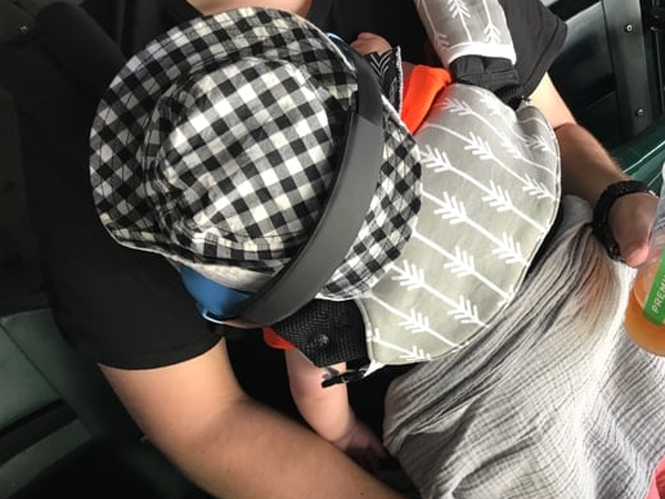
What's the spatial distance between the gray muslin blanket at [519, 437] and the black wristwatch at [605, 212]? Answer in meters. 0.220 metres
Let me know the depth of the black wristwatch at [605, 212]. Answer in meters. 0.942 metres
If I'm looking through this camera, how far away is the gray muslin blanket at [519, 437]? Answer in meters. 0.881 metres
